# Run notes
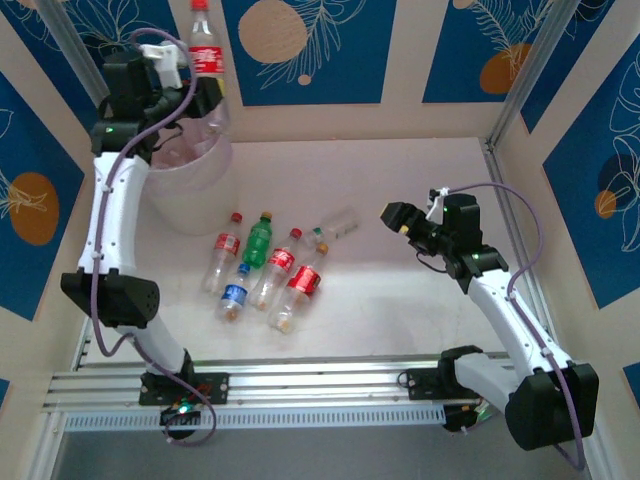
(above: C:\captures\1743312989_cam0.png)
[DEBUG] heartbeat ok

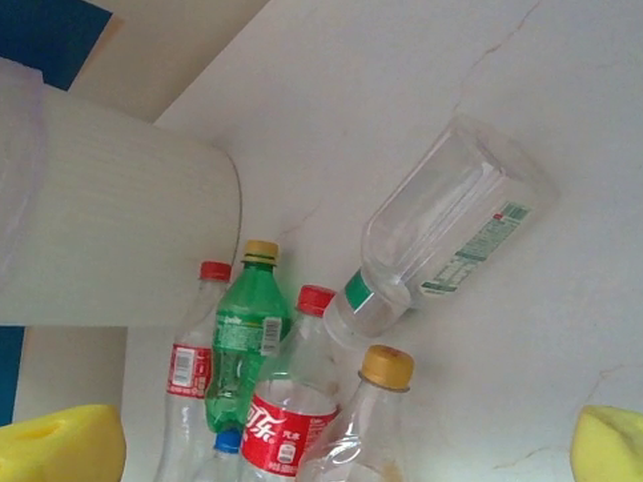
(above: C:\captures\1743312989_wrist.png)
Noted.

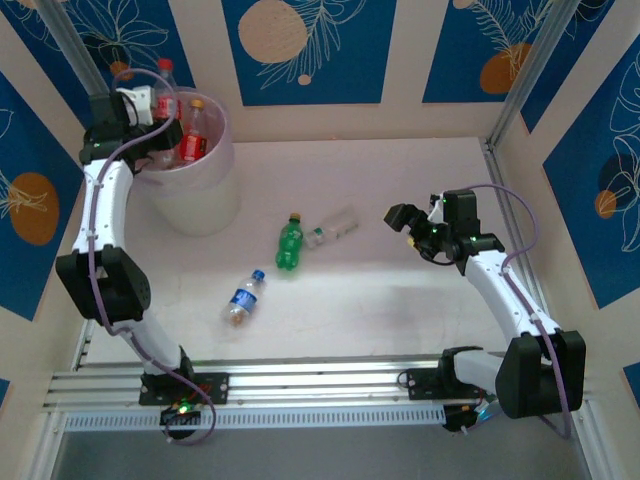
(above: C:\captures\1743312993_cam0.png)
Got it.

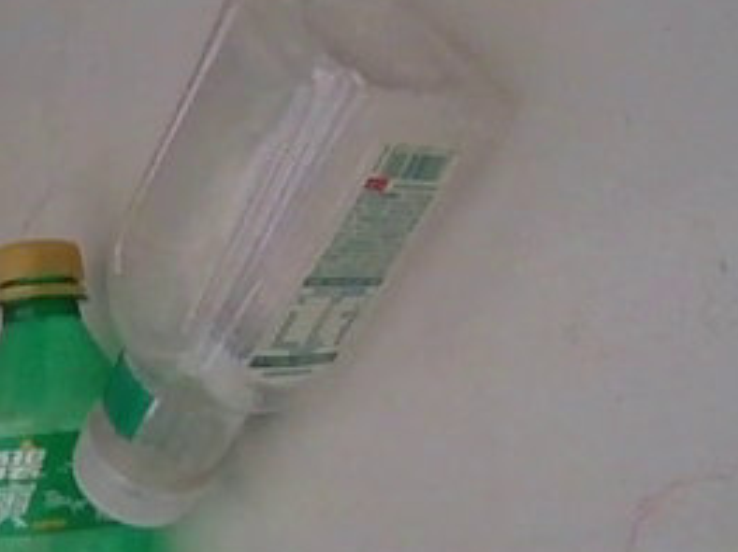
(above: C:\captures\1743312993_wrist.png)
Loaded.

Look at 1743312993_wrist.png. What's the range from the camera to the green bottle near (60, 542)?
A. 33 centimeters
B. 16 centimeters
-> A
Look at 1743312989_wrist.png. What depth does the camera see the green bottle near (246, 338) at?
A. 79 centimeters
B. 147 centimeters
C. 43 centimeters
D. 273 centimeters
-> C
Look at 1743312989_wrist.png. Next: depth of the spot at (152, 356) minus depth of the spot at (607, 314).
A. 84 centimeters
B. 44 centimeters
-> B
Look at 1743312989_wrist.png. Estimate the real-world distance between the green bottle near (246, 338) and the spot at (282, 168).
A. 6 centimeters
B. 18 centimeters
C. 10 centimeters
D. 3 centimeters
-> B
